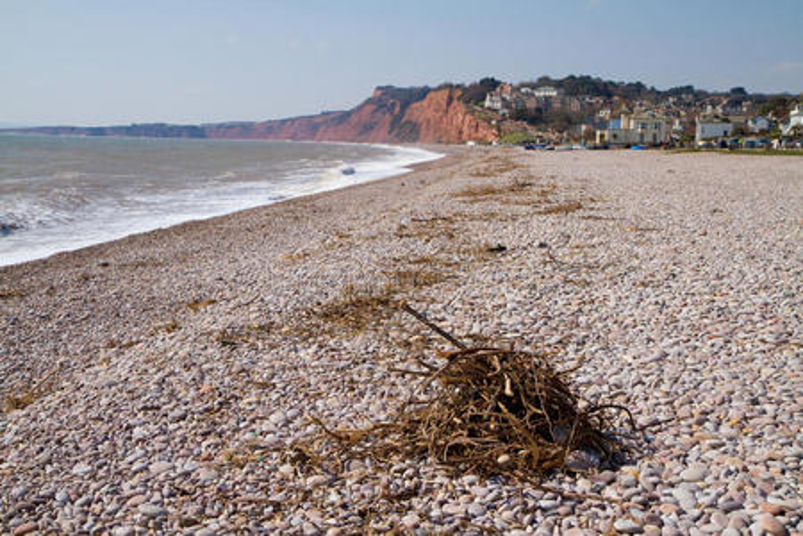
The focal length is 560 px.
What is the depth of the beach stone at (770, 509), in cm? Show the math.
Opposite edges: (759, 507), (784, 511)
Physical span ≈ 13.9 cm
Span in pixels = sqrt((784 - 759)^2 + (511 - 507)^2) = 25 px
Distance = focal length * physical span / span in pixels = 560 * 13.9 / 25 = 311.4 cm
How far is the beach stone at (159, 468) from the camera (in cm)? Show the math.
Opposite edges: (149, 471), (172, 463)
Physical span ≈ 17.6 cm
Span in pixels = sqrt((172 - 149)^2 + (471 - 463)^2) = 24 px
Distance = focal length * physical span / span in pixels = 560 * 17.6 / 24 = 410.7 cm
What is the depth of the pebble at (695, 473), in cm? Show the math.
Opposite edges: (679, 476), (707, 471)
Physical span ≈ 17.1 cm
Span in pixels = sqrt((707 - 679)^2 + (476 - 471)^2) = 28 px
Distance = focal length * physical span / span in pixels = 560 * 17.1 / 28 = 342.0 cm
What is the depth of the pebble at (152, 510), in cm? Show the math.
Opposite edges: (137, 508), (167, 512)
Physical span ≈ 18.9 cm
Span in pixels = sqrt((167 - 137)^2 + (512 - 508)^2) = 30 px
Distance = focal length * physical span / span in pixels = 560 * 18.9 / 30 = 352.8 cm
